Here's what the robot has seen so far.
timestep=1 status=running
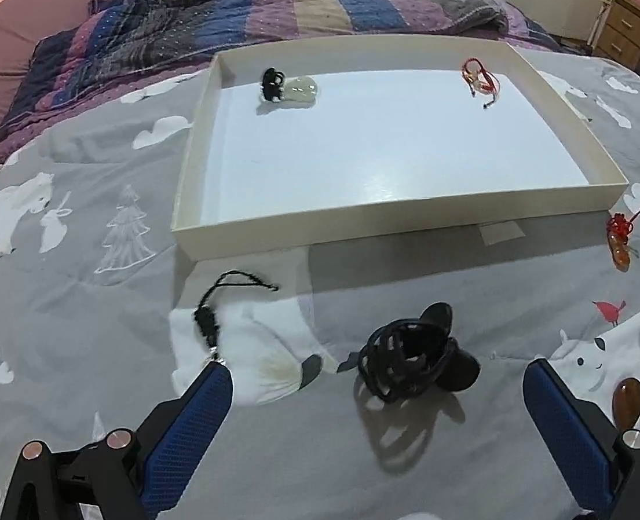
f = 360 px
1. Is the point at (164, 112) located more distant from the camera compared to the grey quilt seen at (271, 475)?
yes
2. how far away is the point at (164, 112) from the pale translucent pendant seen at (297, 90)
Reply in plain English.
Around 14.0 cm.
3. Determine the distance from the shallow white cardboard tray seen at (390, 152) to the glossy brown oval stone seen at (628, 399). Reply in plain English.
Estimated: 24.6 cm.
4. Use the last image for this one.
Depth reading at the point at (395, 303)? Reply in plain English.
It's roughly 20.1 cm from the lens.
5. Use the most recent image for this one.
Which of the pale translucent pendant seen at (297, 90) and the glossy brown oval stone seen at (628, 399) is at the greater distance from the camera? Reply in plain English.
That would be the pale translucent pendant.
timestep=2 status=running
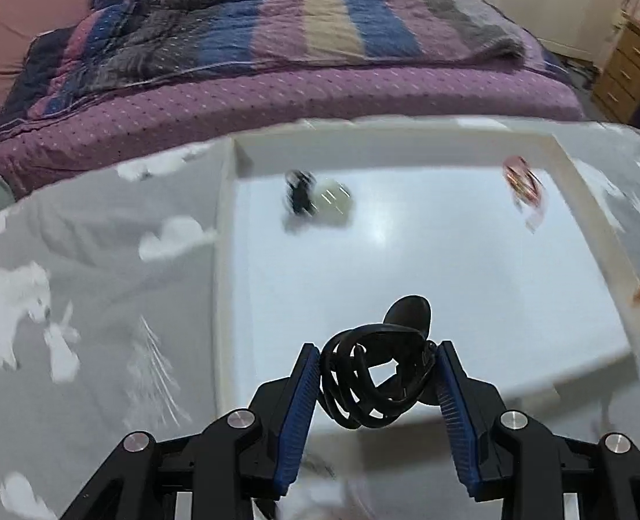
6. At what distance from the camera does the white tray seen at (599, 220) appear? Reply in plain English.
I'd estimate 25.8 cm.
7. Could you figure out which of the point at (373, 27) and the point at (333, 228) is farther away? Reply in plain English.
That's the point at (373, 27).
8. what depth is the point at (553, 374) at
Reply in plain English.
I'd estimate 21.2 cm.
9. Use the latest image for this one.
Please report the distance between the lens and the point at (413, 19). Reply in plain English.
Approximately 98.7 cm.
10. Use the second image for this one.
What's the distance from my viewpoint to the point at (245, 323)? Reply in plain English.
Depth: 24.1 cm.
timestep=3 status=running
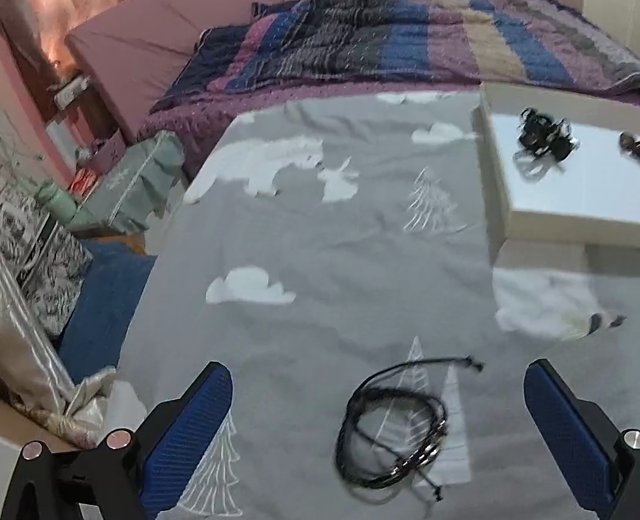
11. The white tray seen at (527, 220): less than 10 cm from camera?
no
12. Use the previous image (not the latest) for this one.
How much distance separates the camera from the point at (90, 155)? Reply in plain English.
Approximately 87.5 cm.
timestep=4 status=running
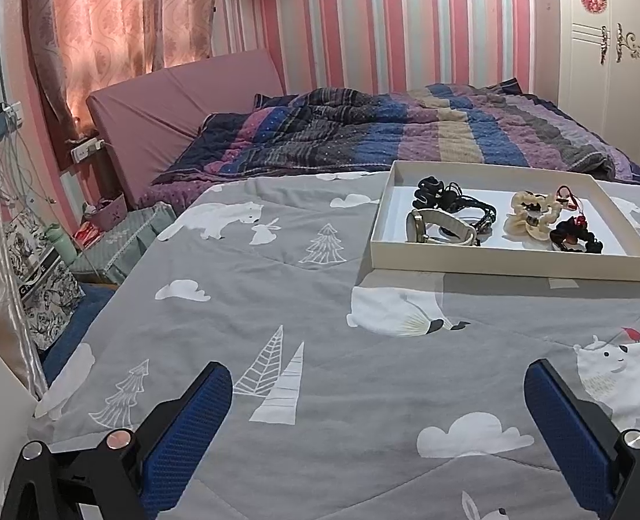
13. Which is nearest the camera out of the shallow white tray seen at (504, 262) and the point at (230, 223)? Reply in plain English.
Going with the shallow white tray seen at (504, 262).
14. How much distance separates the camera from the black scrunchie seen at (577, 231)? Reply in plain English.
Looks like 35.0 cm.
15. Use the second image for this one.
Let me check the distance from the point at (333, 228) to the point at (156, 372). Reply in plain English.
Roughly 17.2 cm.
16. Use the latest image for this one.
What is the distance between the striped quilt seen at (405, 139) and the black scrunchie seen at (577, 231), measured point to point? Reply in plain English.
My estimate is 118.0 cm.
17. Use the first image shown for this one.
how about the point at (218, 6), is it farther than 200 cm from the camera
no
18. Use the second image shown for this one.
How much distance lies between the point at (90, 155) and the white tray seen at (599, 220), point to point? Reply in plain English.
It's about 116.6 cm.
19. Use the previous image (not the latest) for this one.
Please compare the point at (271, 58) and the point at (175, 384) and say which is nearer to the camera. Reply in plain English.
The point at (175, 384) is closer.
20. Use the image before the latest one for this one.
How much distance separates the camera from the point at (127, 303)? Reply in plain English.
About 69.0 cm.
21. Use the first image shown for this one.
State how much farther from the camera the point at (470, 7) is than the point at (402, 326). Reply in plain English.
About 73.7 cm.
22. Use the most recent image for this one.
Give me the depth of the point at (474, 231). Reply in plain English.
Its depth is about 36.4 cm.
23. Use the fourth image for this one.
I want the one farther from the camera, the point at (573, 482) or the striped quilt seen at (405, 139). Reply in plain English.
The striped quilt seen at (405, 139) is the more distant one.
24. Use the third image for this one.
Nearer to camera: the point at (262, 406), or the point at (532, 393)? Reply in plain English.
That would be the point at (532, 393).
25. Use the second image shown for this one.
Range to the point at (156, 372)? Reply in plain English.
That's 22.3 cm.
